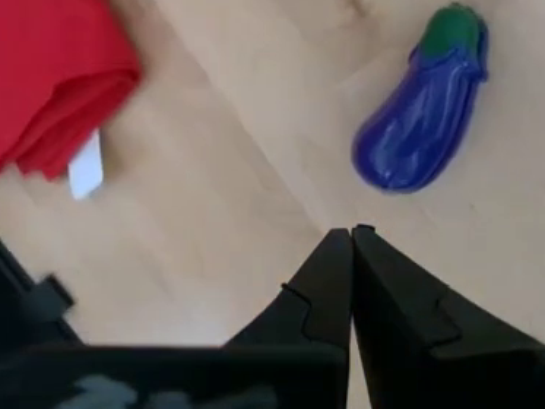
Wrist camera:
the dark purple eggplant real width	3 centimeters
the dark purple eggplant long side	7 centimeters
